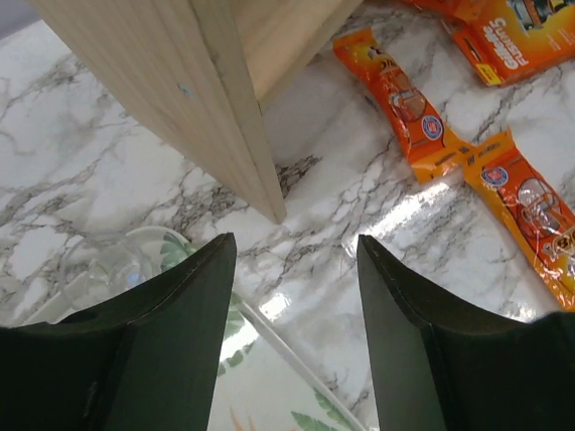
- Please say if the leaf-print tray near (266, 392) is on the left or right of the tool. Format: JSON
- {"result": "left"}
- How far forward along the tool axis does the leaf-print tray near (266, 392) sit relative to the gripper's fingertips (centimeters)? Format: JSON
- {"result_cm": 0.5}
